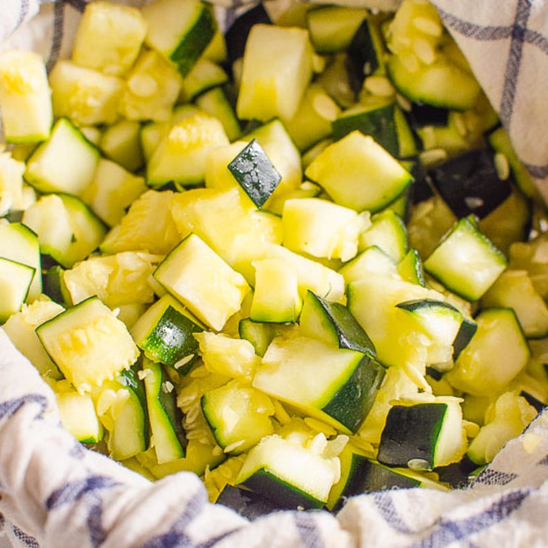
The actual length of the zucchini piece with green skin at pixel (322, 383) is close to 2.5 centimetres.
